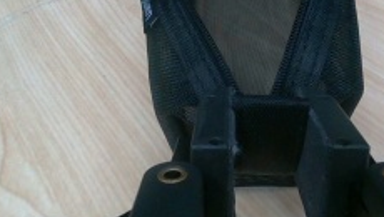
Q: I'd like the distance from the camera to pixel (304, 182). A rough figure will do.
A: It's about 9 cm away.
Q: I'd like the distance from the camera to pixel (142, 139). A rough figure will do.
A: It's about 18 cm away.
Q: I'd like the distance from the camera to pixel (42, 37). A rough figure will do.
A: It's about 24 cm away.
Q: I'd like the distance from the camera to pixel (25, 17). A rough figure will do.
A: It's about 25 cm away.
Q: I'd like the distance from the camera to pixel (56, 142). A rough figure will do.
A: It's about 19 cm away.
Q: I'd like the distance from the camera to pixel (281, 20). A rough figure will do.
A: It's about 21 cm away.
